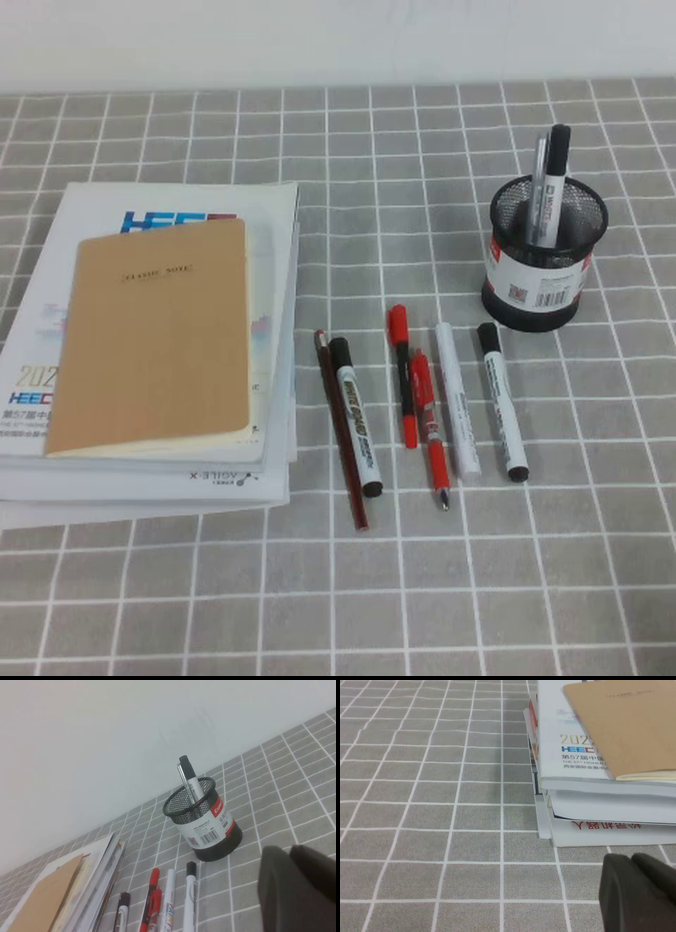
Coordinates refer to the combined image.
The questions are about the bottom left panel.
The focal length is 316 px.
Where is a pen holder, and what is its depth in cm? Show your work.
Pixel: (202, 819)
Endpoints: (181, 833), (226, 809)
Apparent size = sqrt((226 - 181)**2 + (833 - 809)**2) = 51 px
Actual size ~ 7.5 cm
Distance from the camera = focal length * actual size / apparent size = 316 * 7.5 / 51 = 46.5 cm
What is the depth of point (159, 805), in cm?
79.4
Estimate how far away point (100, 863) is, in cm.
56.9
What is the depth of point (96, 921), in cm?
50.7
